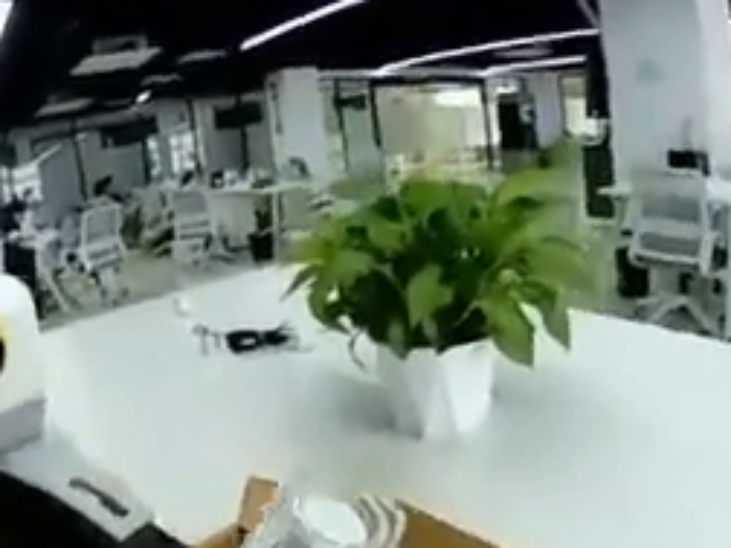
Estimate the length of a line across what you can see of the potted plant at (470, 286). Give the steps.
Actual size: about 25.2 cm
Edges: (393, 190), (530, 362)
Size in pixels = sqrt((530 - 393)^2 + (362 - 190)^2) = 220 px
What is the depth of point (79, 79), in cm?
595.8
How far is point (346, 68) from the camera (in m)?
6.150
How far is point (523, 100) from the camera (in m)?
5.490
